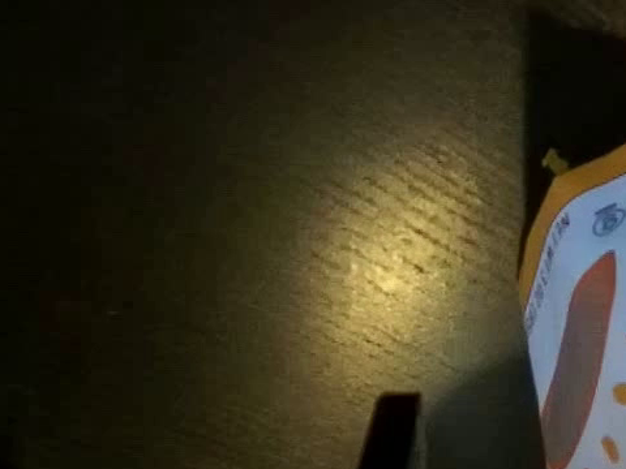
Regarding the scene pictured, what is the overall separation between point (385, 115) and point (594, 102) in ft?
0.183

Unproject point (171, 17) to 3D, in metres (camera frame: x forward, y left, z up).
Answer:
(0.244, 0.032, 0.051)

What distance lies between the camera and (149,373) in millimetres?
314

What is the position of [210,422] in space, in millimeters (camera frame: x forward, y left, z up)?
(327, 33, -63)

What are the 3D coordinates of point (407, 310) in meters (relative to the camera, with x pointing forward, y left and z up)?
(0.295, -0.029, -0.024)

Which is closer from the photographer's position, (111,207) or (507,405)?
(111,207)

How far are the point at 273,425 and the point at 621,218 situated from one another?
0.149 meters

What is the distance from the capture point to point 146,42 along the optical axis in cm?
24.8

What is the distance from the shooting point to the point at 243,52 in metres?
0.249

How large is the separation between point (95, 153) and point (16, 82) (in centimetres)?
2.5

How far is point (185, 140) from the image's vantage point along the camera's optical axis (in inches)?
10.39

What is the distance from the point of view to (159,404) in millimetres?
322

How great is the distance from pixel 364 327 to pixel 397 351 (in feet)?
0.048

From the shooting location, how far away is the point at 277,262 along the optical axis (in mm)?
287

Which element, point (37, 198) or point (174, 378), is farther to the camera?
point (174, 378)

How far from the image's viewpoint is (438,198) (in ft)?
0.890

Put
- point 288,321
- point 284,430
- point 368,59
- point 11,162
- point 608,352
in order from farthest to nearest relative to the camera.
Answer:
point 284,430, point 288,321, point 11,162, point 368,59, point 608,352

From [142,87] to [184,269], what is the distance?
0.057 meters

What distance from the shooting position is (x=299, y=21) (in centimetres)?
24.3

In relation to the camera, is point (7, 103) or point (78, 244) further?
point (78, 244)

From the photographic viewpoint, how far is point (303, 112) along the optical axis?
10.15 inches

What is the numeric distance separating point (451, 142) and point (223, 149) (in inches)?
2.38

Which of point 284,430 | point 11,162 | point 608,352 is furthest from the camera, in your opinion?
point 284,430
